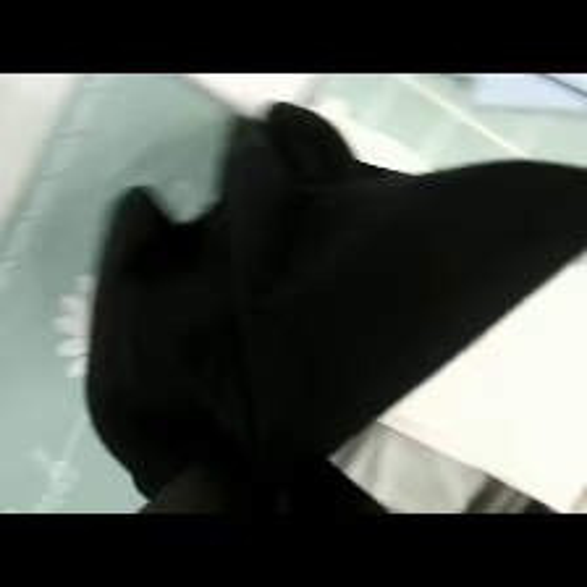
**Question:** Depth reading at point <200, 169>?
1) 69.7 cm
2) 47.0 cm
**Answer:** 2) 47.0 cm

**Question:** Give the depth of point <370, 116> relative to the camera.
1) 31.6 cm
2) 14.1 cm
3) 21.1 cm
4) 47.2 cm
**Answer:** 4) 47.2 cm

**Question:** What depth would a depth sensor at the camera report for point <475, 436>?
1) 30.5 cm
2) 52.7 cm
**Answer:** 2) 52.7 cm

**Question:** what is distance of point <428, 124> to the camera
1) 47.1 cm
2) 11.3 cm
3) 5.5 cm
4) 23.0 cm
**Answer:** 1) 47.1 cm

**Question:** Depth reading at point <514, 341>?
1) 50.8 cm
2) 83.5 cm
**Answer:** 1) 50.8 cm

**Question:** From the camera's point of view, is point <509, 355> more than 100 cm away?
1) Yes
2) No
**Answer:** 2) No

